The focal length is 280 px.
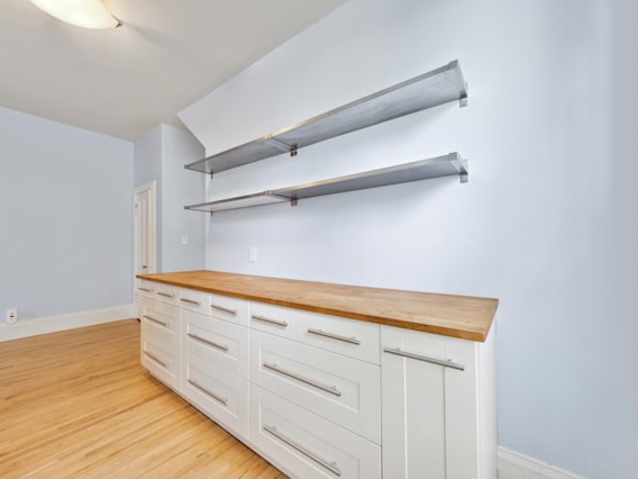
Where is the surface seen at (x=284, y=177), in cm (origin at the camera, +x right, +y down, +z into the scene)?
(-29, -51, 226)

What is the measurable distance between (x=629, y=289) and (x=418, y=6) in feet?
5.57

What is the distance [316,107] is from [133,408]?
8.18 feet

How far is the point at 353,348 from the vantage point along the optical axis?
109cm

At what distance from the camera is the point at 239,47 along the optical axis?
7.32 ft

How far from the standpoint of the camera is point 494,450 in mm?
1230

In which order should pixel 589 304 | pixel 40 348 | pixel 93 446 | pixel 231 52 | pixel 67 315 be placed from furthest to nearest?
1. pixel 67 315
2. pixel 40 348
3. pixel 231 52
4. pixel 93 446
5. pixel 589 304

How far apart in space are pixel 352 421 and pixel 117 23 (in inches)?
115

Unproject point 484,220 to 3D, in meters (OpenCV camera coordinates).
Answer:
(0.81, -0.09, 1.38)

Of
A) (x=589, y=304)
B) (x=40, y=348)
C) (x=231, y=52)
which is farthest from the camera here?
(x=40, y=348)

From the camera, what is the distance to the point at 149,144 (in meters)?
3.88

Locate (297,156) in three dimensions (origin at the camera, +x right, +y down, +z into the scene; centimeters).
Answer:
(-18, -65, 218)

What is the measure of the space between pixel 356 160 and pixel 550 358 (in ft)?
4.68

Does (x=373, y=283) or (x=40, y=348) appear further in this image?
(x=40, y=348)

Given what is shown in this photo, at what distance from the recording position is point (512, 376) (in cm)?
131

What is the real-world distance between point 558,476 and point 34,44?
4346 mm

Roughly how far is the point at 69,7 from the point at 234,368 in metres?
2.49

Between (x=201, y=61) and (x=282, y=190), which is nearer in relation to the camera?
(x=282, y=190)

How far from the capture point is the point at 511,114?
4.34 feet

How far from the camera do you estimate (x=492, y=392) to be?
1.18 meters

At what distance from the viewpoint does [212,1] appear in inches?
71.7

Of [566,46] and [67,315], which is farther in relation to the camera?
[67,315]

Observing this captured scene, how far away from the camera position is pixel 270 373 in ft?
4.50
